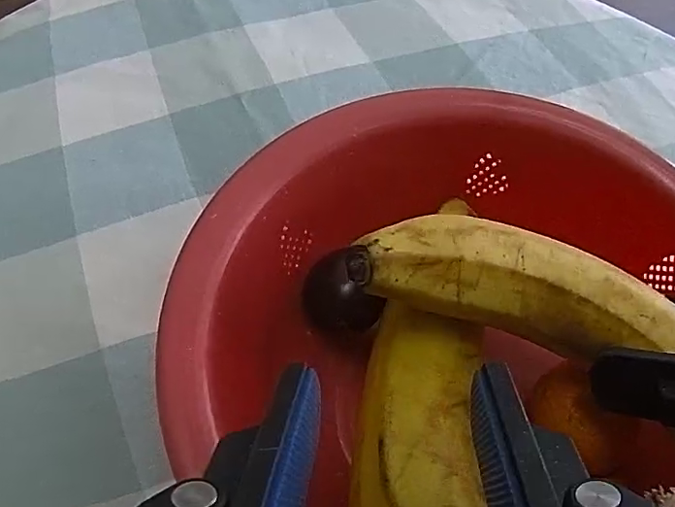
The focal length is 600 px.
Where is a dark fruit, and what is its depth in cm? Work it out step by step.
Pixel: (338, 302)
Edge pixels: (326, 256), (352, 331)
Apparent size = √((352 − 326)² + (331 − 256)²) = 79 px
Actual size ≈ 2.5 cm
Depth = focal length × actual size / apparent size = 600 × 2.5 / 79 = 19.0 cm
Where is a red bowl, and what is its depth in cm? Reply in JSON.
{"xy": [365, 166], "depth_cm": 19.8}
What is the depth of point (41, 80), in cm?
26.4
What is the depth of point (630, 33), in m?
0.36
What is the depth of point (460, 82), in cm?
30.0
